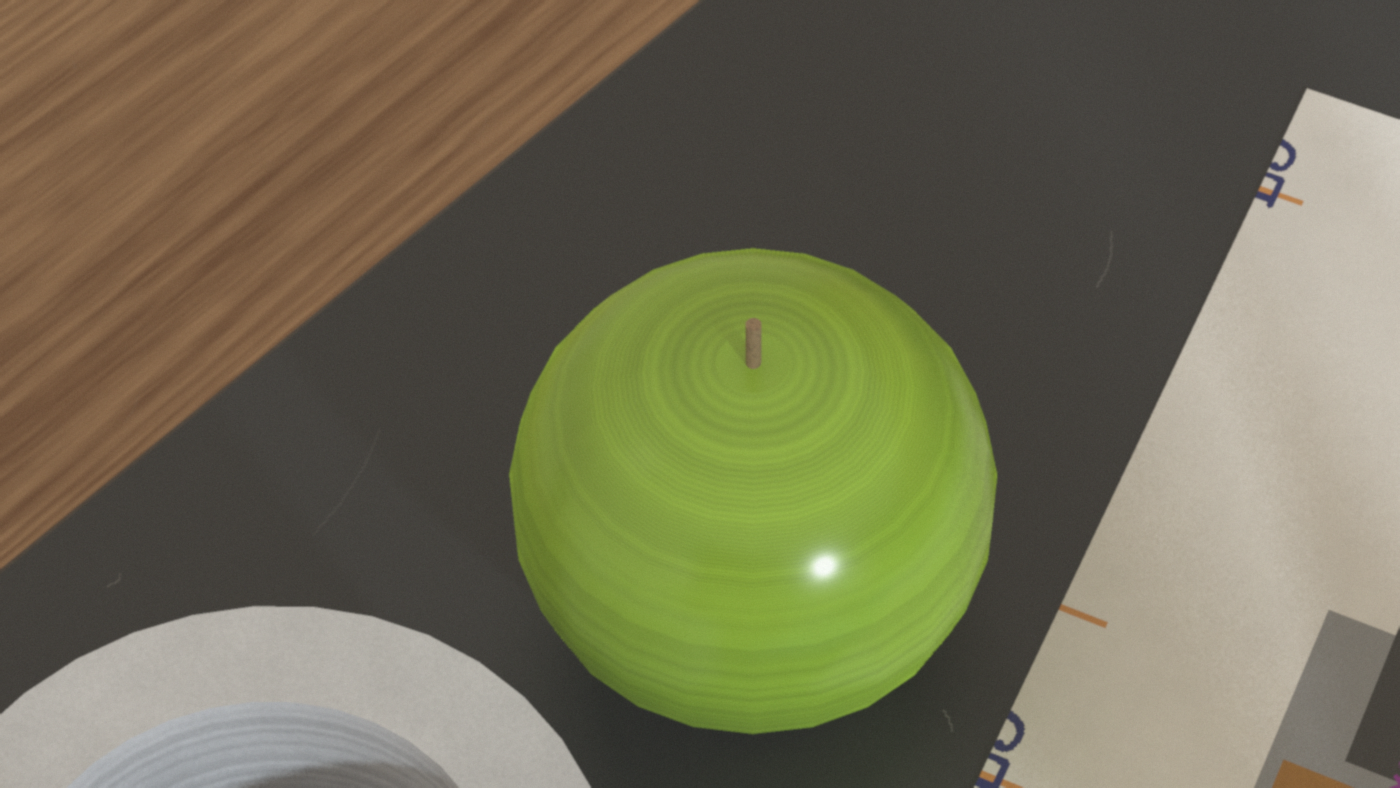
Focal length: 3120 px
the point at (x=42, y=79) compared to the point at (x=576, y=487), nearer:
point at (x=576, y=487)
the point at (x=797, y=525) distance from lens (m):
0.481
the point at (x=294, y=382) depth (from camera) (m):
0.579
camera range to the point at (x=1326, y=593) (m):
0.550
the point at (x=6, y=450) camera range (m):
1.670
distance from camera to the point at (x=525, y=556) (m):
0.510
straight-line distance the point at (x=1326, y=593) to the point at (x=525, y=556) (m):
0.145
